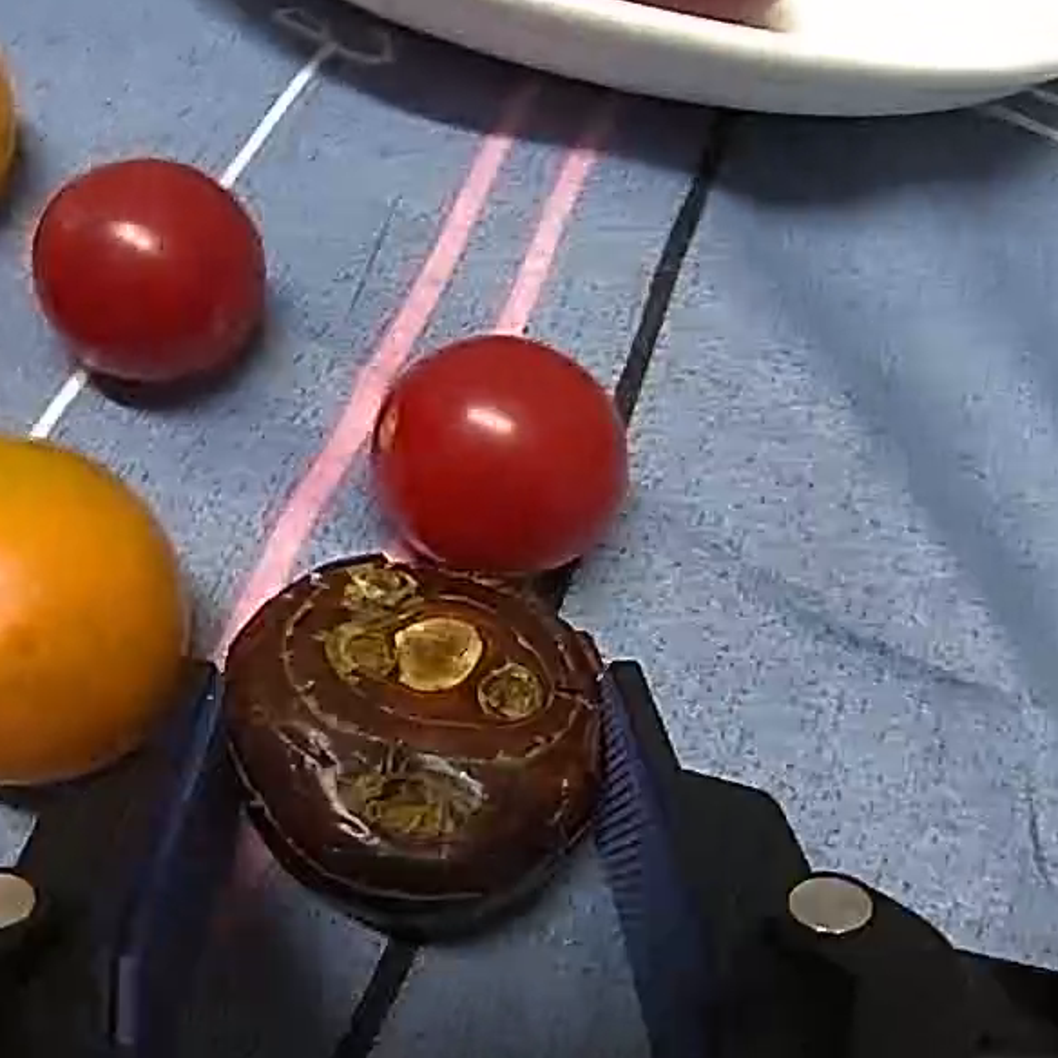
Two claims: the red cherry tomato at pixel (495, 448) is to the left of the orange fruit at pixel (11, 604), or the red cherry tomato at pixel (495, 448) is to the right of the orange fruit at pixel (11, 604), from the camera's view. Which direction appears in the true claim: left or right?

right

To move the orange fruit at pixel (11, 604) farther from the frame's centre, would a right or left pan of the camera help?

right

